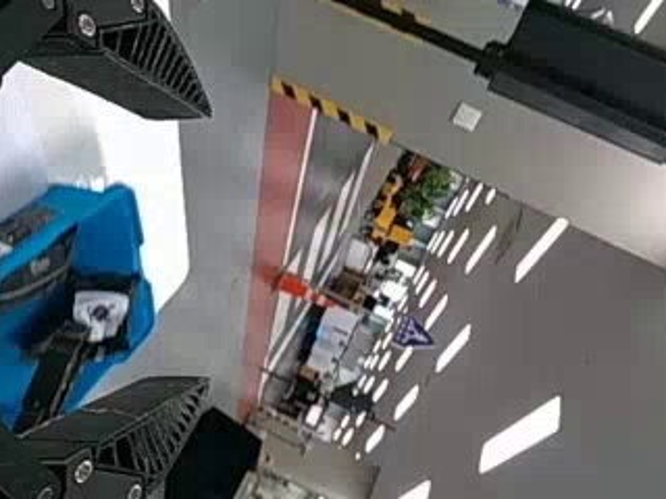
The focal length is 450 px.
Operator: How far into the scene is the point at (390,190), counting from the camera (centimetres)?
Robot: Close to 1104.2 cm.
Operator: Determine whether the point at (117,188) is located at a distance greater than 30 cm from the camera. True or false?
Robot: true
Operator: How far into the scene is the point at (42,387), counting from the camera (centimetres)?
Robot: It's roughly 51.0 cm from the lens.
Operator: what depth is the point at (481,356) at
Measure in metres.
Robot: 5.264 m.
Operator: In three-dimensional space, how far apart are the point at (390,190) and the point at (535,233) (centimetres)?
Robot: 584.7 cm
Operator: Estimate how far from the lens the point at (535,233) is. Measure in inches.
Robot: It's 214.4 in away.
